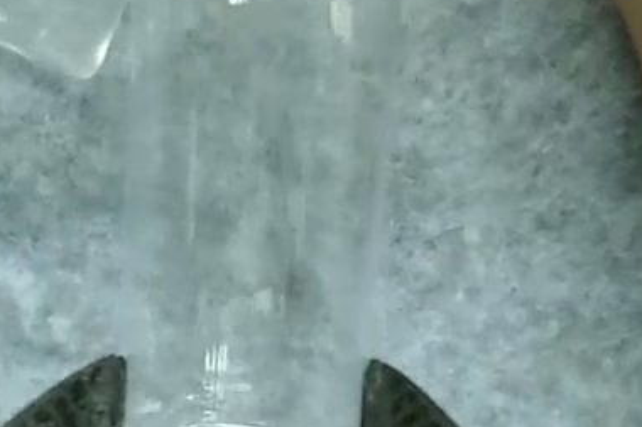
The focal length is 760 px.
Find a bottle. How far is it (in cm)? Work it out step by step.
Pixel: (264, 46)
Endpoints: (125, 184), (383, 193)
Apparent size = sqrt((383 - 125)^2 + (193 - 184)^2) = 258 px
Real size ≈ 4.9 cm
Depth = focal length * real size / apparent size = 760 * 4.9 / 258 = 14.4 cm
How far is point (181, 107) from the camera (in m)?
0.141
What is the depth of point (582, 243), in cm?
14.2
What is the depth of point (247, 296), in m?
0.134
